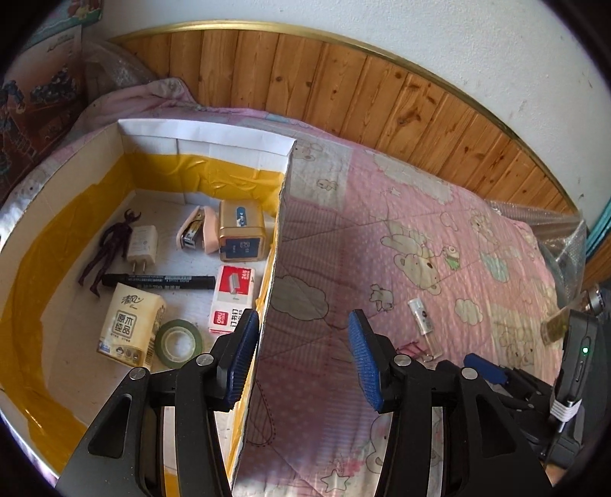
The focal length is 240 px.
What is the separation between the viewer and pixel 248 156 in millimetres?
218

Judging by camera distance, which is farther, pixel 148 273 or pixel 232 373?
pixel 148 273

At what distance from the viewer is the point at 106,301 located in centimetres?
18.5

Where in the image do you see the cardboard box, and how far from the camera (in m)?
[266,185], 0.244 m

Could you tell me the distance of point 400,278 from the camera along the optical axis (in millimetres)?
292

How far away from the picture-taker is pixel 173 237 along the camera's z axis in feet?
0.823

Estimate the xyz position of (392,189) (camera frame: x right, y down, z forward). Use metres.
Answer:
(0.169, -0.121, 0.411)

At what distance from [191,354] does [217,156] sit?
196 mm

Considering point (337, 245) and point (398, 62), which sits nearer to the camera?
point (337, 245)

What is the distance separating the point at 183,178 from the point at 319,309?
0.219 metres

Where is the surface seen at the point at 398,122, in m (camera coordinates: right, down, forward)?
(0.216, -0.293, 0.438)

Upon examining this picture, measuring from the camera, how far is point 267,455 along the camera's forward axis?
0.147 metres

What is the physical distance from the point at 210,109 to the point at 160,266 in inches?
17.43

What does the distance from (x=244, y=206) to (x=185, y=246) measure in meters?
0.084

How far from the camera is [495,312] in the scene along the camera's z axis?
0.296 metres

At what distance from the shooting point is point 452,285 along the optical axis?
30.9cm

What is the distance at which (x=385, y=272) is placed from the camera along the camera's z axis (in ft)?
0.955

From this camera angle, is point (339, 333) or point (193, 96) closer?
point (339, 333)
